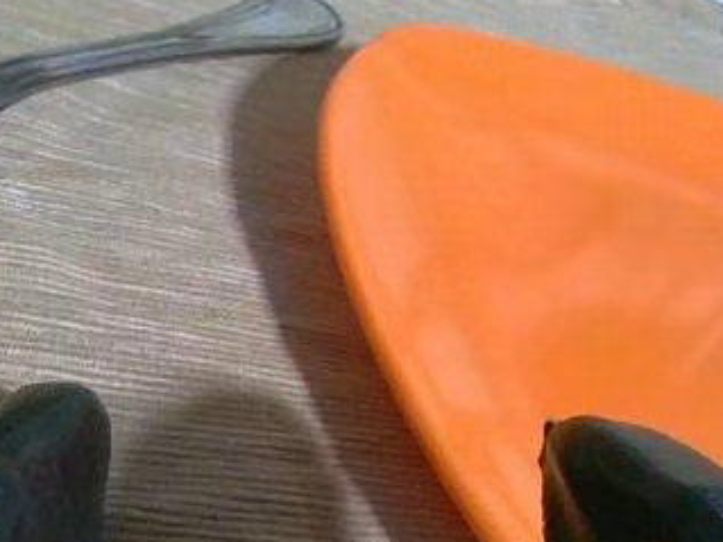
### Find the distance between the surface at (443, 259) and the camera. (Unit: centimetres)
15.9

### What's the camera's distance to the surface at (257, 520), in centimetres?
10.9

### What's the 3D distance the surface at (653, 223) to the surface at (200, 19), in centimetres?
10.9

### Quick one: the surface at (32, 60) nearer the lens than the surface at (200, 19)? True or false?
true

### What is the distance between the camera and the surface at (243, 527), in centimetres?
10.8

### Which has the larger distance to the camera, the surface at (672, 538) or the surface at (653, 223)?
surface at (653, 223)

